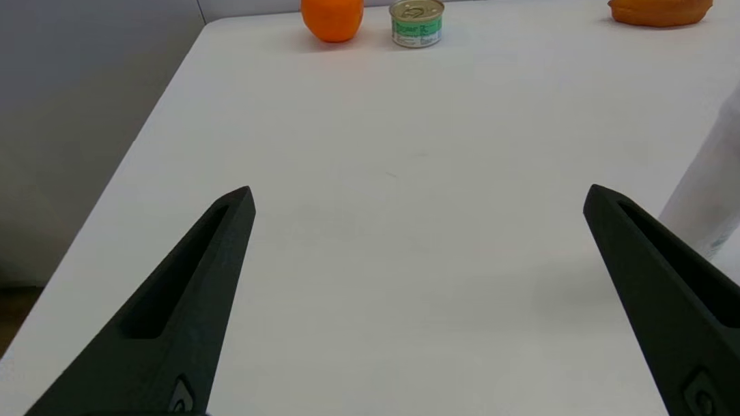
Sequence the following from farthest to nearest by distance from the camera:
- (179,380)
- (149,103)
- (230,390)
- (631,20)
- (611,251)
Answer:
(149,103) → (631,20) → (230,390) → (611,251) → (179,380)

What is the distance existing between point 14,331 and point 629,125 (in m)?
1.408

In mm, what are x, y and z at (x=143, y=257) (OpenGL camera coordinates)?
(-167, -37, -332)

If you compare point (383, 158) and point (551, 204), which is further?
point (383, 158)

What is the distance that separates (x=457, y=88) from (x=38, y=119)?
72.4 cm

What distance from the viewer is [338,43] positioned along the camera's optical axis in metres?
0.552

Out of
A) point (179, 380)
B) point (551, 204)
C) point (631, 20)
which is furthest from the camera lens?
point (631, 20)

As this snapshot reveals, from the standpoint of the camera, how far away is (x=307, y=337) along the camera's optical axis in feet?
0.884

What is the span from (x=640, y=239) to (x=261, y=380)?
0.221m

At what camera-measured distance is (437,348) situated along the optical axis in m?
0.255

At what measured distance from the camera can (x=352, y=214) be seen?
34.1 cm

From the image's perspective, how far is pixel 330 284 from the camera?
0.296 metres

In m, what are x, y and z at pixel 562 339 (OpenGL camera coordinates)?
(0.113, -0.078, -0.251)

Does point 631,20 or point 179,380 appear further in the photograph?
point 631,20

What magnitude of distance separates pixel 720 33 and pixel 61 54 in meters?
0.898

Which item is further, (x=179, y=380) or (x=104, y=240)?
(x=104, y=240)

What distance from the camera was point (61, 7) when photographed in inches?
25.22

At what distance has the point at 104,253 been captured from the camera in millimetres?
338

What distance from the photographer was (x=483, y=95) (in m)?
0.443

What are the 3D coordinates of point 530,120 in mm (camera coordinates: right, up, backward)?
(151, 82, -406)

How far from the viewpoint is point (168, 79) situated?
2.346 feet

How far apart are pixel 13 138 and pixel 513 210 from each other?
881 mm

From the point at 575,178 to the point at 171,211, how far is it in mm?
328
